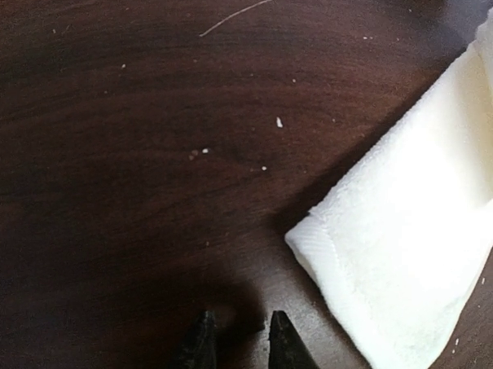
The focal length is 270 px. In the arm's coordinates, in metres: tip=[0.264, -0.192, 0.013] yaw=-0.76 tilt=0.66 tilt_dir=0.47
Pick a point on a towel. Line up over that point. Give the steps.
Towel: at (393, 246)
Where the gripper would land: (237, 318)
Error right in the picture ≈ 0.074 m
Error up in the picture ≈ 0.026 m
Picture right, in the arm's axes = (cos(yaw), sin(yaw)) = (cos(-0.76), sin(-0.76)) = (0.725, -0.689)
Picture up, in the arm's axes = (-sin(yaw), cos(yaw)) = (0.689, 0.725)
Move = error right * picture right + error up * picture up = 0.074 * (0.725, -0.689) + 0.026 * (0.689, 0.725) = (0.072, -0.032) m
Goal = tip + move = (0.264, -0.192) + (0.072, -0.032) = (0.336, -0.224) m
Distance to move = sqrt(0.072^2 + (-0.032)^2) = 0.079 m
Lined up before the move (within 0.02 m)? 0.079 >= 0.02, so no
